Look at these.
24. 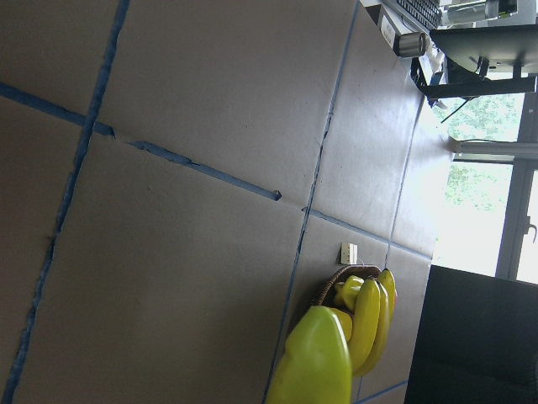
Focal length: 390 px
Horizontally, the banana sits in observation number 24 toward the right.
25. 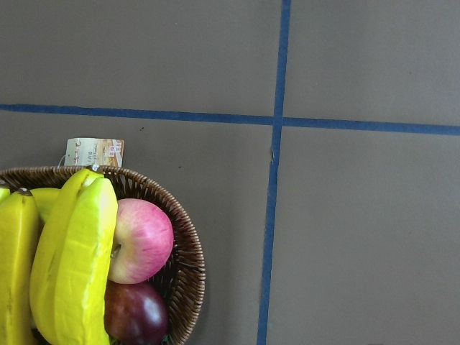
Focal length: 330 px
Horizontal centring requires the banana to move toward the right.
